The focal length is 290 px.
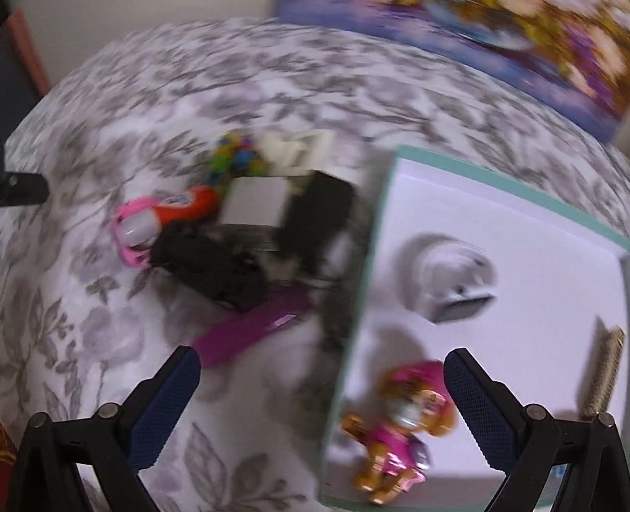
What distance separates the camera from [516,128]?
0.255 meters

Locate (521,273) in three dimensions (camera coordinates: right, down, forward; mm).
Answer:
(154, 13, 180)

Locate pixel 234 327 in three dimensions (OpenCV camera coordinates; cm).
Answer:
(-4.7, 4.1, 16.3)

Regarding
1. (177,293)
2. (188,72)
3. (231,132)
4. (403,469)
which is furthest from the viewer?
(188,72)

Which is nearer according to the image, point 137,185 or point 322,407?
point 322,407

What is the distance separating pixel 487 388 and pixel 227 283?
0.470 feet

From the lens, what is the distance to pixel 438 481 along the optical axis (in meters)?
0.125

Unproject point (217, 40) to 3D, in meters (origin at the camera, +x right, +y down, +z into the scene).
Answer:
(-0.156, -0.344, 0.355)

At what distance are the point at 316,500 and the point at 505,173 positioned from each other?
0.299 m

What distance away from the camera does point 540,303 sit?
0.556 ft

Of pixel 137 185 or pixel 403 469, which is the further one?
pixel 137 185

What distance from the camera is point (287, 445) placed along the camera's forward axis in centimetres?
14.1

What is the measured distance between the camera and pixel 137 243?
157 mm

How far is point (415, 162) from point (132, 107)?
336 millimetres

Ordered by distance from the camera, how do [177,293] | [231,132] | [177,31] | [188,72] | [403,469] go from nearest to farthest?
[403,469]
[177,293]
[231,132]
[188,72]
[177,31]

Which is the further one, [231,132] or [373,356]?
[231,132]

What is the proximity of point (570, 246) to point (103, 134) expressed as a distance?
50.0cm

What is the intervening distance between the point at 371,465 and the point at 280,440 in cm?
5.5

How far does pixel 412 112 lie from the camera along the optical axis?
25.7 cm

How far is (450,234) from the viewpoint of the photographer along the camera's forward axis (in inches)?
7.65

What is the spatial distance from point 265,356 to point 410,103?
0.877 feet

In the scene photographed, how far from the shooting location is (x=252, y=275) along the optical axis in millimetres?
174

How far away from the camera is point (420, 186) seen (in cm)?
21.3
